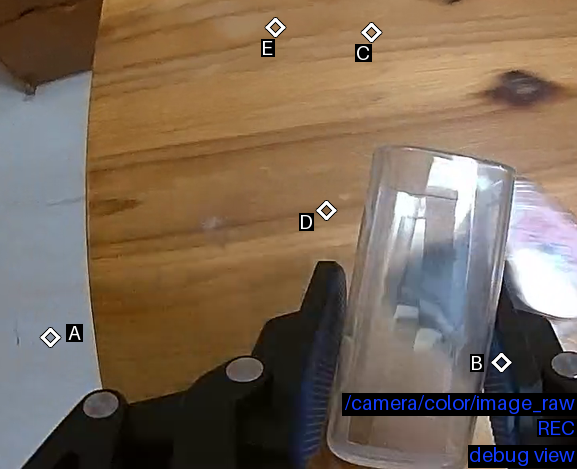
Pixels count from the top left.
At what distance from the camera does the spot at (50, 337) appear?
0.921 m.

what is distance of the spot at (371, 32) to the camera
0.240 m.

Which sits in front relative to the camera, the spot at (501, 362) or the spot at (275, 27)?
The spot at (501, 362).

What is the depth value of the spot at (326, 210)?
0.222 m.

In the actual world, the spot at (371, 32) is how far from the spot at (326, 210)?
0.100 m.

